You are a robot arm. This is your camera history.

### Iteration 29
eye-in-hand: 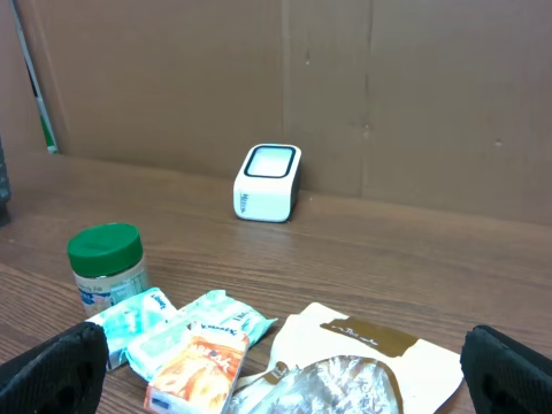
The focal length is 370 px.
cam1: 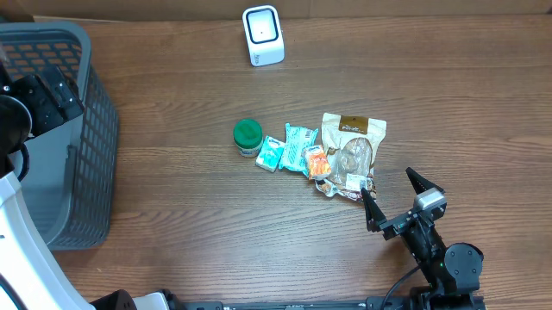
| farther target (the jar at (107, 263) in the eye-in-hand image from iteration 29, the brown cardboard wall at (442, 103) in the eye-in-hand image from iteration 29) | The brown cardboard wall. |
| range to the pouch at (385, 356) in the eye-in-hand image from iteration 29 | 0.294 metres. |

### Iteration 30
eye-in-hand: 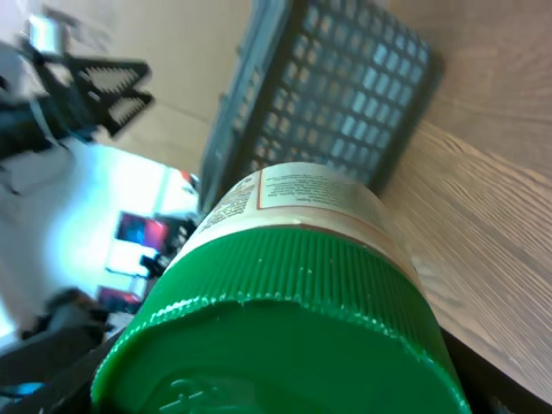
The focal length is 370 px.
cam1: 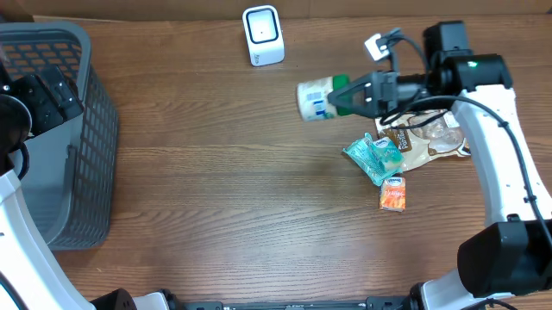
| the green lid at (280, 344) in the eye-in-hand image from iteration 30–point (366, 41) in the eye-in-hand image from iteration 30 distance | 0.517 metres. |
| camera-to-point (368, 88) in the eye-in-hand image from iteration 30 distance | 0.528 metres. |
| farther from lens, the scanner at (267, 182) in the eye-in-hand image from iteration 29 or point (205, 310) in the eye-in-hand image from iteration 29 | The scanner at (267, 182) in the eye-in-hand image from iteration 29. |
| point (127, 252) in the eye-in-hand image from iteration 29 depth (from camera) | 0.357 metres. |
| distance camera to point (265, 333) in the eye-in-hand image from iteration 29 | 0.359 metres. |
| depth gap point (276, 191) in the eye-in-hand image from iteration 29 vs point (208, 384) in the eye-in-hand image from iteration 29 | 0.303 metres. |
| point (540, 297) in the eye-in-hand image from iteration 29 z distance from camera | 0.387 metres. |
